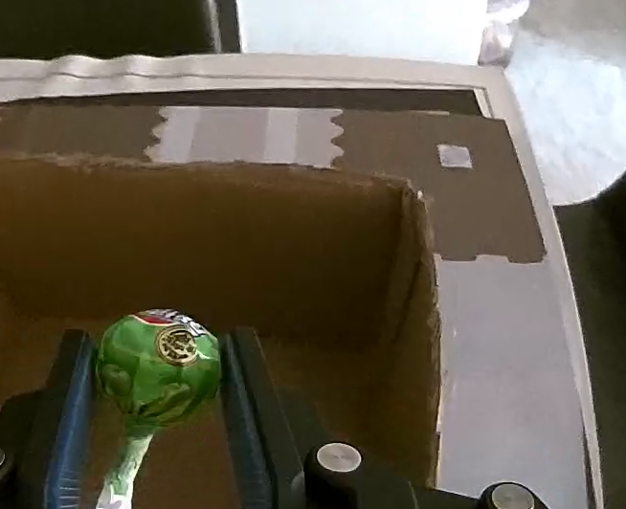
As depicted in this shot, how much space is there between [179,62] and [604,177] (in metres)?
1.40

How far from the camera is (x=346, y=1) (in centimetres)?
128.3

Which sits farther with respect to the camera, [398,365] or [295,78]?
[295,78]

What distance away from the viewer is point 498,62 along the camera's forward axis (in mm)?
1847

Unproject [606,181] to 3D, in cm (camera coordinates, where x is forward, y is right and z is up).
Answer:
(154.4, 85.8, 17.8)

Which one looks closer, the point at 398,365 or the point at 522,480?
the point at 398,365

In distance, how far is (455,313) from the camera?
38.3 cm

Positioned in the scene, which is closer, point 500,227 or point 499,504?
point 499,504

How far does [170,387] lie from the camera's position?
0.10 m

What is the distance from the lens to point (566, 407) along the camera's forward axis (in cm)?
33.8

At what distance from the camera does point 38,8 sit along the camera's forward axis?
62.4 cm

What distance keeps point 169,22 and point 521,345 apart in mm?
522

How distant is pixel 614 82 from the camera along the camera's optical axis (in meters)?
1.86

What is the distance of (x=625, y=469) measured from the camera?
533mm

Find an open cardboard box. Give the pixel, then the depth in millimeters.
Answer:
[423,390], 199 millimeters

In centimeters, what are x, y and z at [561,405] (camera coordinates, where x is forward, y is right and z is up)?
(33.9, 15.9, -9.4)

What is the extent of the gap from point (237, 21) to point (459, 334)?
1.16 m

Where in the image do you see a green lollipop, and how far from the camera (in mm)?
(160, 371), 105 mm

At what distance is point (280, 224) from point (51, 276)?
0.14m
